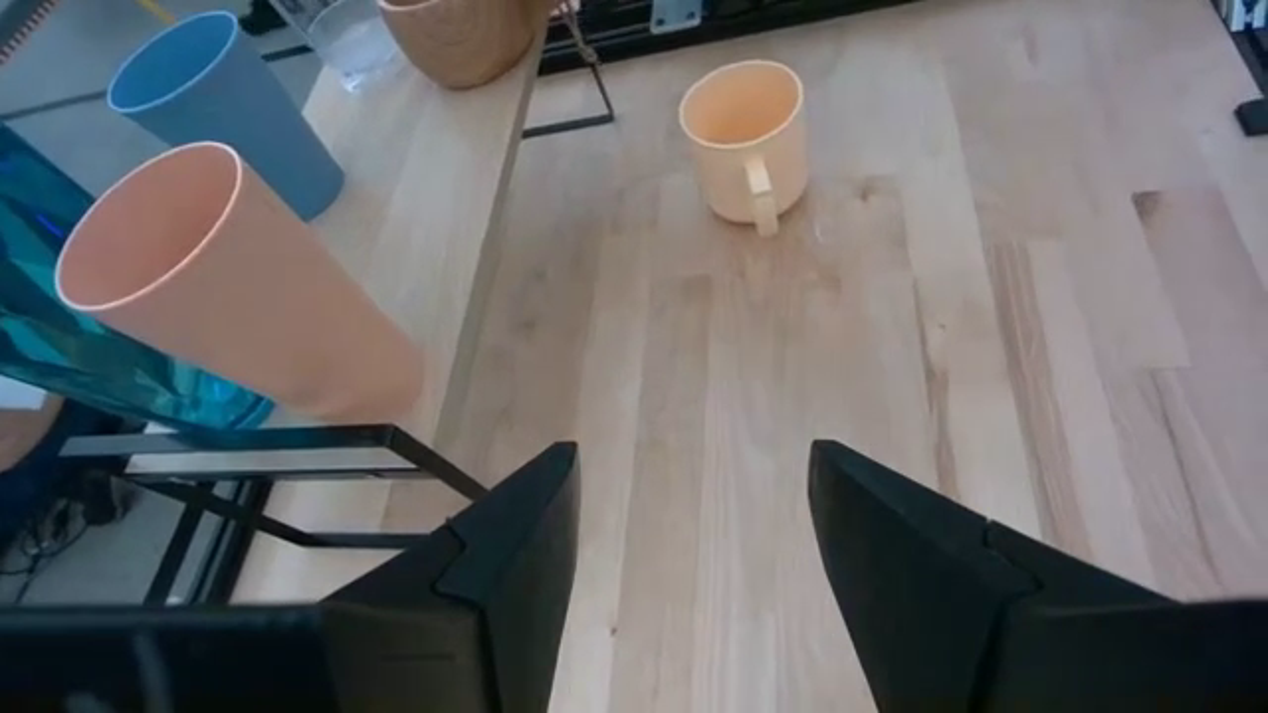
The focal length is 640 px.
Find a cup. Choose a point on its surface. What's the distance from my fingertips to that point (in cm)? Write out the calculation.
Where the fingertips would meet: pixel (698, 474), depth ≈ 11.0 cm
Cup: pixel (741, 109), depth ≈ 48.2 cm
Ahead = object depth - fingertip depth = 48.2 - 11.0 = 37.2 cm
Right of the fingertips ≈ 6.8 cm
Down from the fingertips ≈ -21.0 cm
Total distance = √(ahead² + right² + down²) = √(37.2² + 6.8² + (-21.0)²) = 43.3 cm
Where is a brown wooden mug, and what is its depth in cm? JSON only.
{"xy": [464, 38], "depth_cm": 41.6}
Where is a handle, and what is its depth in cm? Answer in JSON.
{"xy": [755, 167], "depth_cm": 42.5}
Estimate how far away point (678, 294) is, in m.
0.490
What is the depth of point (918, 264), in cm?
44.4
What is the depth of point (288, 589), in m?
0.459
